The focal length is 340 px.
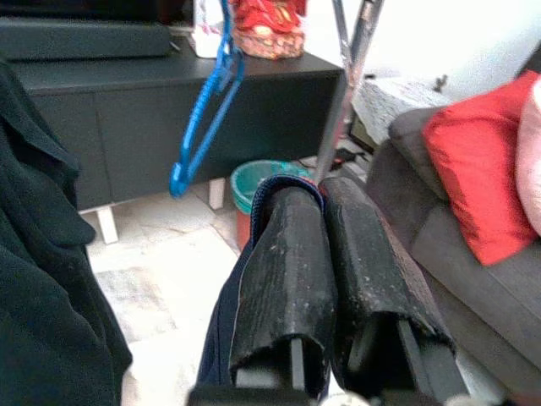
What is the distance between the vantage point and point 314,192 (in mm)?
84

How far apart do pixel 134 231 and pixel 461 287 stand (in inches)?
37.12

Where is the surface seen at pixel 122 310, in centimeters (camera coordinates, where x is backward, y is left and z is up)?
(-89.2, 38.8, -29.7)

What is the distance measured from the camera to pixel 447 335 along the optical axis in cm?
6.1

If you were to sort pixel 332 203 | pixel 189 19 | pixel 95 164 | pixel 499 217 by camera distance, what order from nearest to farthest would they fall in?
pixel 332 203
pixel 499 217
pixel 95 164
pixel 189 19

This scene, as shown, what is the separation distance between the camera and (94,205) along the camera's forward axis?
866mm

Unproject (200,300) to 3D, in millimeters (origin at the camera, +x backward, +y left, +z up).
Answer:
(-950, 194, -287)

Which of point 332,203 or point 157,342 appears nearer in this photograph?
point 332,203

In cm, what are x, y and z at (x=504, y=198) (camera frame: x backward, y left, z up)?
(-66.7, -45.5, -0.3)

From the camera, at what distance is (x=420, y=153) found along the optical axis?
2.619ft

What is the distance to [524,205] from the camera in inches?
25.25

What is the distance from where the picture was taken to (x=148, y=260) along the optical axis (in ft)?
3.378

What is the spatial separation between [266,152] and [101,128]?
485 mm

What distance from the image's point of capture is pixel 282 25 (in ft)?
3.408

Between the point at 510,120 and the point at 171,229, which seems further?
the point at 171,229

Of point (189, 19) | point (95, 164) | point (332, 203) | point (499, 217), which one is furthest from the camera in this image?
point (189, 19)

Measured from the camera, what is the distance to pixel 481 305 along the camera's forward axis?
74.9 centimetres

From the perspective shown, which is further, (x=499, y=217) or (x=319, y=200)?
(x=499, y=217)

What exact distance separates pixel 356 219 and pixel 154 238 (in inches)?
43.69

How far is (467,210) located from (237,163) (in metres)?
0.626

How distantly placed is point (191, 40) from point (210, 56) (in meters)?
0.093

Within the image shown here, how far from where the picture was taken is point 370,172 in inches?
37.84

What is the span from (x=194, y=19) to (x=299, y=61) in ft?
1.086
